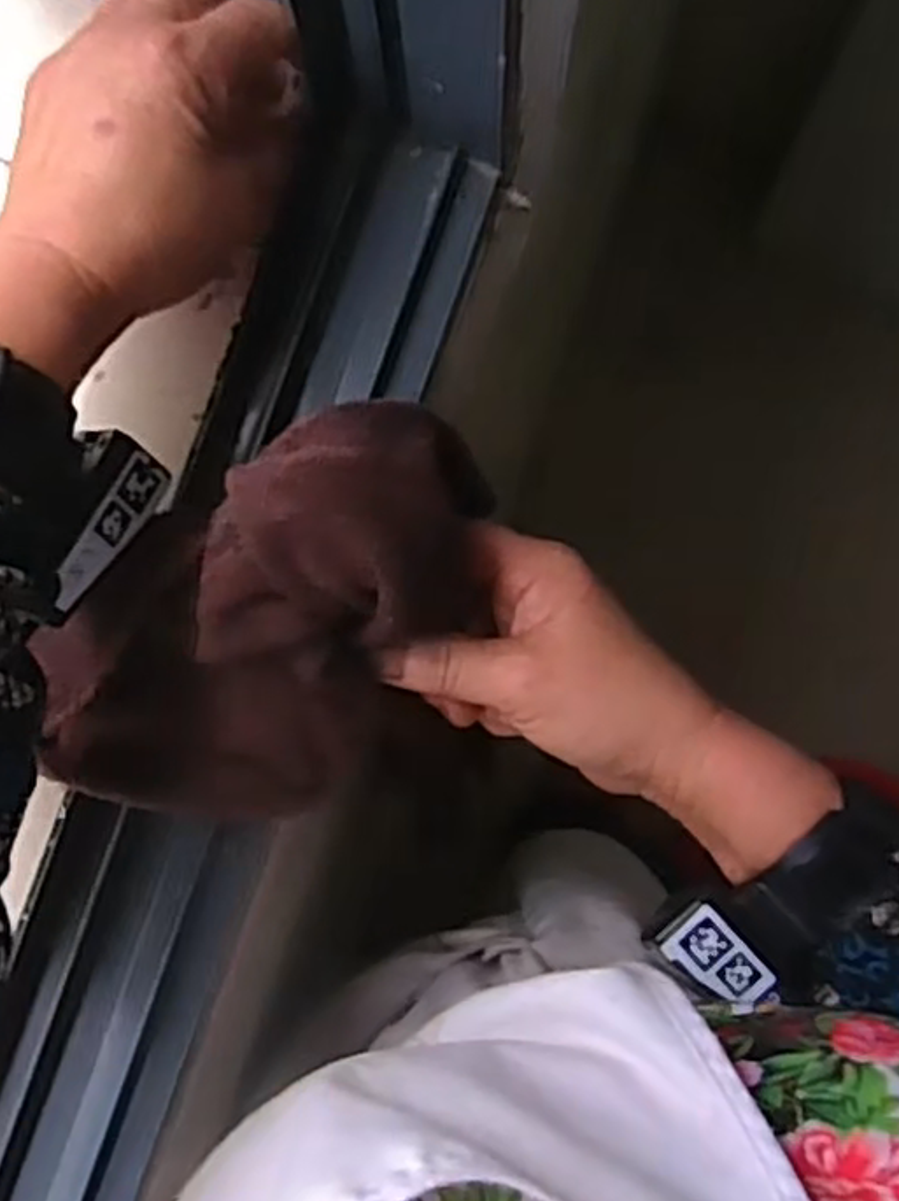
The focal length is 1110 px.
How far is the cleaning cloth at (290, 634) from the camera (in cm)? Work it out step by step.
Opposite edges: (68, 788), (444, 420)
Physical span ~ 17.9 cm
Apparent span = sqrt((444 - 68)**2 + (788 - 420)**2) = 526 px
Depth = focal length * physical span / apparent span = 1110 * 17.9 / 526 = 37.8 cm
